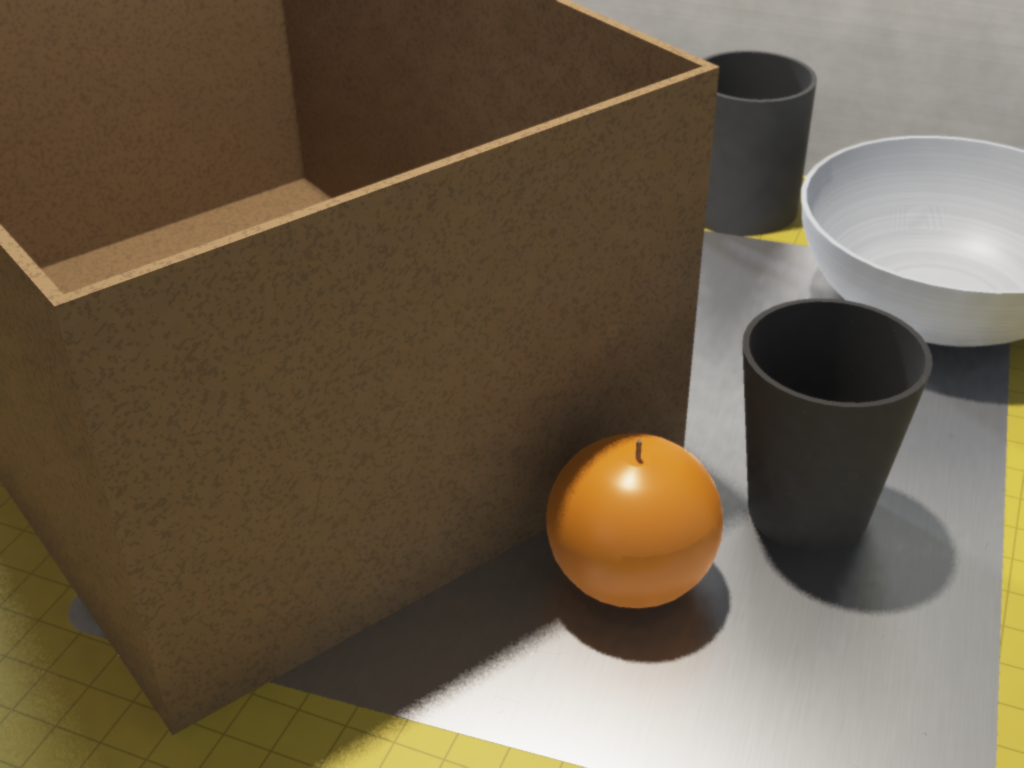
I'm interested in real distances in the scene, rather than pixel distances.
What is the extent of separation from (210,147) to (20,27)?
0.154 metres

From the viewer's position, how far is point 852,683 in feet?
1.840

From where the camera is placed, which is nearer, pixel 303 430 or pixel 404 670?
pixel 303 430

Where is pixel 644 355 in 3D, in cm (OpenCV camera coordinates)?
(6.5, -1.4, 62.2)

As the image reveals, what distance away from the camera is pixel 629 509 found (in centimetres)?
55.2

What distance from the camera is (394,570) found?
1.910 ft

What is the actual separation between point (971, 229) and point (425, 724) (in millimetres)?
506

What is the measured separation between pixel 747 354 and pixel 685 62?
13.4 cm

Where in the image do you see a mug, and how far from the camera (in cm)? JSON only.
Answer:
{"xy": [758, 141], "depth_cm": 82.4}

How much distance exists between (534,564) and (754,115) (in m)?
0.354

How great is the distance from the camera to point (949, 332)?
71.3 centimetres

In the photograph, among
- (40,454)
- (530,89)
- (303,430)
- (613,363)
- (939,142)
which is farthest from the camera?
(939,142)

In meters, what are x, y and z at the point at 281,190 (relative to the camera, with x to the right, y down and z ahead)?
(-0.167, -0.140, 0.919)

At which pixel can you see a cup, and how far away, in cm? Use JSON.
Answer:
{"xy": [819, 442], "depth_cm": 57.2}

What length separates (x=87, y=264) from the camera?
84.1 cm

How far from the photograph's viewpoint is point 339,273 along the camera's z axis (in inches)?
18.77

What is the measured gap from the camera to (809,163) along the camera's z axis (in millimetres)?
1220

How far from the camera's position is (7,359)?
0.516 meters

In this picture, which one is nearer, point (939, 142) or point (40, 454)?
point (40, 454)
